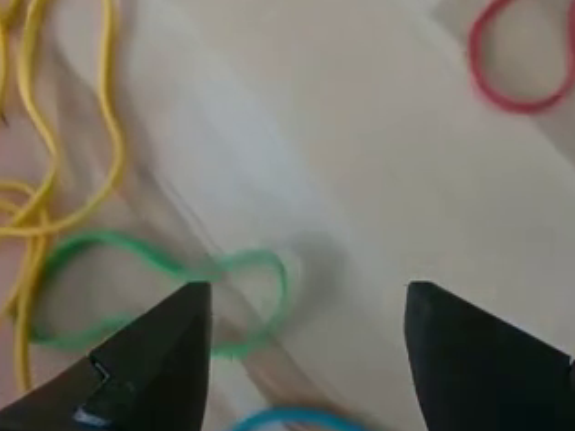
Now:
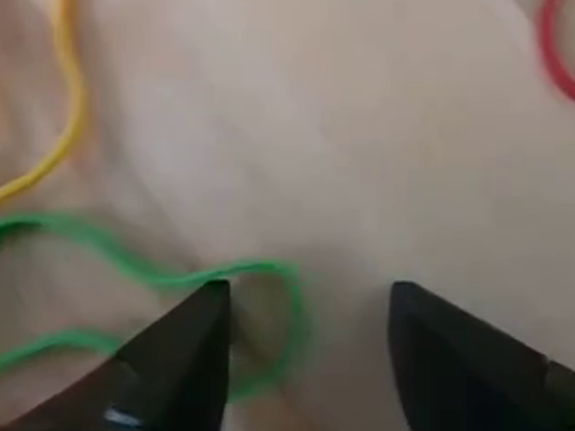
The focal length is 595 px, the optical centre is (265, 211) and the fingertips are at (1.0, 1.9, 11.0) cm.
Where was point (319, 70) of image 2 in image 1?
[297, 106]
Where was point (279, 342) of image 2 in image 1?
[276, 310]
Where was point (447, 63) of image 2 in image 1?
[396, 89]
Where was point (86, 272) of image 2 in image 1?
[134, 271]
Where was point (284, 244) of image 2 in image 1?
[278, 240]
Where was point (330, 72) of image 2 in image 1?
[305, 107]
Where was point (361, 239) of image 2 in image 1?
[339, 232]
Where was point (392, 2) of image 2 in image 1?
[349, 46]
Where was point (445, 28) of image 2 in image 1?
[393, 62]
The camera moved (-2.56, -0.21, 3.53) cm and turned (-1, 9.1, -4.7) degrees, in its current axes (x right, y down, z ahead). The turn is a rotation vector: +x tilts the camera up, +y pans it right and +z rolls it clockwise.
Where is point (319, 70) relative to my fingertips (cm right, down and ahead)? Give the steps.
Match in image 1: (297, 106)
Lens distortion: small
Corrected for the turn = (297, 106) rotated by (1, -9.1, 4.7) degrees = (211, 94)
Parallax in x = 211 - 319 = -108 px
Pixels from centre = 211 - 265 = -54 px
Depth = (focal length × move right - pixels from centre × move ahead) / parallax = (595 × (-2.56) - (-54) × 3.53) / (-108) = (-1523.2 - (-190.62)) / (-108) = -1332.58 / (-108) = 12.3 cm
Right of the camera = (x - centre x) × depth / focal length = (319 - 265) × 12.3 / 595 = 1.1 cm
Down from the camera = (y - centre y) × depth / focal length = (70 - 211) × 12.3 / 595 = -2.9 cm
Offset = (right, down, depth) - fingertips = (1.1, -2.9, 12.3) - (1.0, 1.9, 11.0) = (0.1, -4.8, 1.3) cm
Between the fingers? no
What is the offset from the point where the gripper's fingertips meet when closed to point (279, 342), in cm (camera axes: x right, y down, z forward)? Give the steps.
Match in image 1: (276, 310)
Lens distortion: small
Corrected for the turn = (276, 310) rotated by (1, -9.1, 4.7) degrees = (173, 297)
Parallax in x = 173 - 279 = -106 px
Pixels from centre = 173 - 265 = -92 px
Depth = (focal length × move right - pixels from centre × move ahead) / parallax = (595 × (-2.56) - (-92) × 3.53) / (-106) = (-1523.2 - (-324.76)) / (-106) = -1198.44 / (-106) = 11.3 cm
Right of the camera = (x - centre x) × depth / focal length = (279 - 265) × 11.3 / 595 = 0.3 cm
Down from the camera = (y - centre y) × depth / focal length = (342 - 211) × 11.3 / 595 = 2.5 cm
Offset = (right, down, depth) - fingertips = (0.3, 2.5, 11.3) - (1.0, 1.9, 11.0) = (-0.7, 0.6, 0.3) cm
Between the fingers? yes
